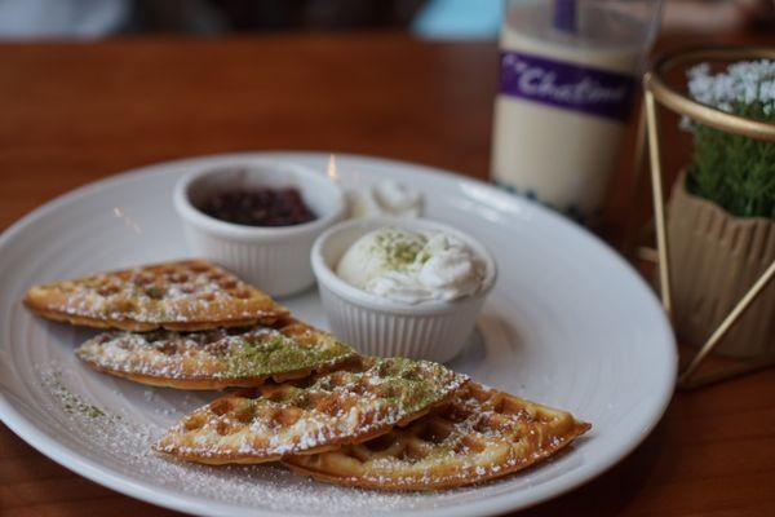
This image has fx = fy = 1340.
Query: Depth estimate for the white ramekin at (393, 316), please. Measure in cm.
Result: 53.6 cm
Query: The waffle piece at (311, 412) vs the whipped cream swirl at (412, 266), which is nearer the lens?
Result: The waffle piece
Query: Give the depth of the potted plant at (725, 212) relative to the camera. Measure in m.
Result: 0.555 m
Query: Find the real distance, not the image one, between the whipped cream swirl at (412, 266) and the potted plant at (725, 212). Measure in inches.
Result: 5.2 in
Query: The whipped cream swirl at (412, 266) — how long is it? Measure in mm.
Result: 59 mm
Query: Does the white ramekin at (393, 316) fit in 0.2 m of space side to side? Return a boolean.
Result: True
